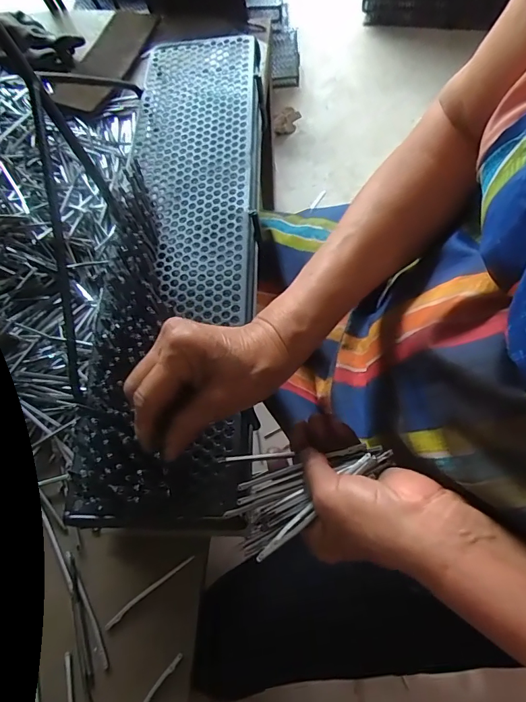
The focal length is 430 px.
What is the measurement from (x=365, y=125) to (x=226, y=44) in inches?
33.31

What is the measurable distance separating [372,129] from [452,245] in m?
1.17

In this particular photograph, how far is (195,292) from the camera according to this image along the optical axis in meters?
0.43

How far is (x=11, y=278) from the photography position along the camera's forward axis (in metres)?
0.51

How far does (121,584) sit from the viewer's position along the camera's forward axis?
0.41m

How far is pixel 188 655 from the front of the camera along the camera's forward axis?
38.4cm

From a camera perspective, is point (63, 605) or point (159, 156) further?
point (159, 156)

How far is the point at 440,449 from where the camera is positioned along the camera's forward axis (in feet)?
0.92

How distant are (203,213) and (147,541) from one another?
343 millimetres

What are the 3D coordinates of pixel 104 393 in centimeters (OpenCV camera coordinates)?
(-13.0, 3.5, 35.5)

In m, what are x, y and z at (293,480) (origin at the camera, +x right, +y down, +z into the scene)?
(0.023, 0.100, 0.333)

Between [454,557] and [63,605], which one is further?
[63,605]

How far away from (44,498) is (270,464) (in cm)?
25.7

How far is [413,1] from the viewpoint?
137.1cm

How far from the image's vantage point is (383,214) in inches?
12.12

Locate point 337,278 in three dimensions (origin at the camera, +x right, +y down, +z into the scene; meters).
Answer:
(0.053, -0.052, 0.308)

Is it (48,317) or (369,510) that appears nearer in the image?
(369,510)

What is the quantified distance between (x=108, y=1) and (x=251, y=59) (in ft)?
3.98

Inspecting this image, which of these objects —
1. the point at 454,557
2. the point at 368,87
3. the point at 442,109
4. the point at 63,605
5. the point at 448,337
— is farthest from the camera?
the point at 368,87

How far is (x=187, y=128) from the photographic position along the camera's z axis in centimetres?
52.3

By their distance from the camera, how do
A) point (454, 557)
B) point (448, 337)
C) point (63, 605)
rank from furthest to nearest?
point (63, 605) > point (448, 337) > point (454, 557)

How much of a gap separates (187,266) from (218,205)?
0.08 metres

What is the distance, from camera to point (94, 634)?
392 millimetres
